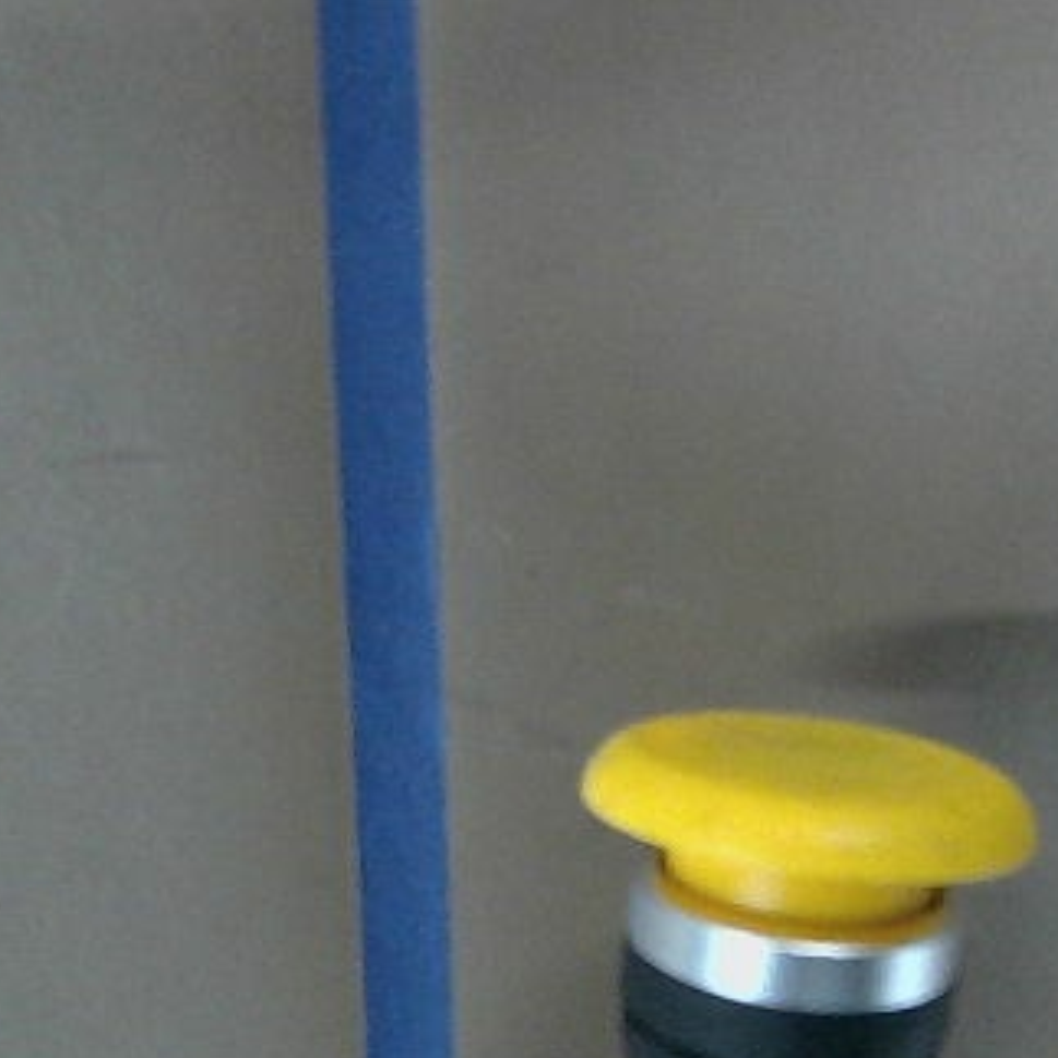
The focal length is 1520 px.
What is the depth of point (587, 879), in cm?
17.1
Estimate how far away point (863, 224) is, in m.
0.161
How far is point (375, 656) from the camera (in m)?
0.165
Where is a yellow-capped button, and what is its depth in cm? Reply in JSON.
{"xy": [813, 823], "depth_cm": 13.2}
